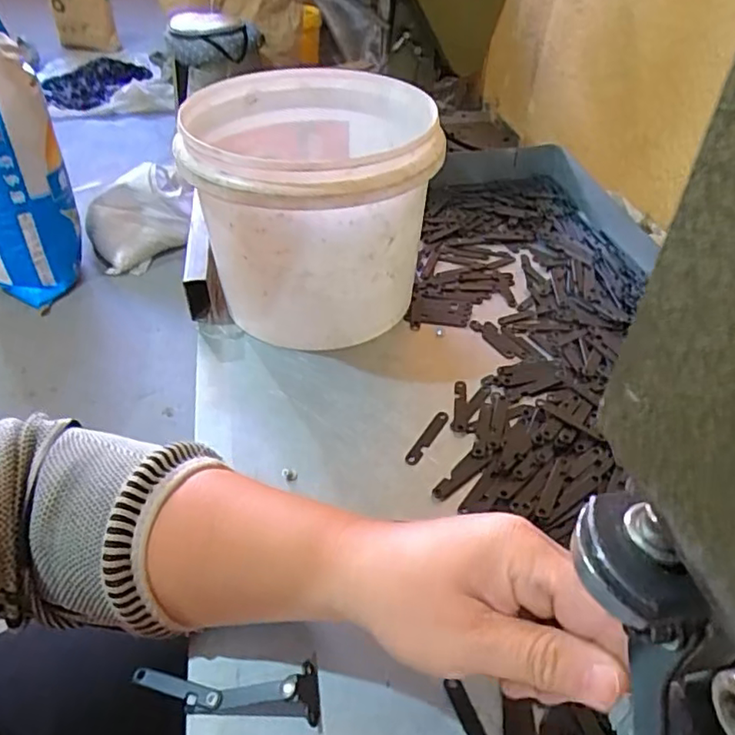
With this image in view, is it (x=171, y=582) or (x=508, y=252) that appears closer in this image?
(x=171, y=582)

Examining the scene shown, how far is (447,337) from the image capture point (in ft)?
1.61

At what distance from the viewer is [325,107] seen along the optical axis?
512 millimetres

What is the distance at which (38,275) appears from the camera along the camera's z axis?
1.82 metres

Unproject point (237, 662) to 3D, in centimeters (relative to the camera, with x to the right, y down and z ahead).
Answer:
(-6.5, 14.7, 29.9)

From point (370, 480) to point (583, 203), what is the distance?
0.40 meters

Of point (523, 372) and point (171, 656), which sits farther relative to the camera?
point (171, 656)

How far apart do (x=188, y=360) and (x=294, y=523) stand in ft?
5.27

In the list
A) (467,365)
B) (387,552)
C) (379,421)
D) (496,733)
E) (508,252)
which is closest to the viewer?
(387,552)

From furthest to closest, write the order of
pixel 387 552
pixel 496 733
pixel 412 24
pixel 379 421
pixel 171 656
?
1. pixel 412 24
2. pixel 171 656
3. pixel 379 421
4. pixel 496 733
5. pixel 387 552

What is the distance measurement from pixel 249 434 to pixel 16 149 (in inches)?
60.65

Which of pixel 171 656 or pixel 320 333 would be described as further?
pixel 171 656

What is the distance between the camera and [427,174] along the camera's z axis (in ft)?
1.33

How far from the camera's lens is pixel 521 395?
0.44 metres

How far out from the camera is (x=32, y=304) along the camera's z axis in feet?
5.83

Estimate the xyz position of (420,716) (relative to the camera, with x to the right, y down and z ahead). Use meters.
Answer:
(0.025, 0.164, 0.280)

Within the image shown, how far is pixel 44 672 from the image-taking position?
495mm

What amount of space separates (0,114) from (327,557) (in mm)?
1682

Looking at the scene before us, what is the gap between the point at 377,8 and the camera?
2.16 m

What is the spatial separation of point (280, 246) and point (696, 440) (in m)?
0.36

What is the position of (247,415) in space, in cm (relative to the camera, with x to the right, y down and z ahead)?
(-8.3, 3.3, 42.0)

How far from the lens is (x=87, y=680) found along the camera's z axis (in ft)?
1.65

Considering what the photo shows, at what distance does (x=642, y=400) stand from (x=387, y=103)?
18.30 inches
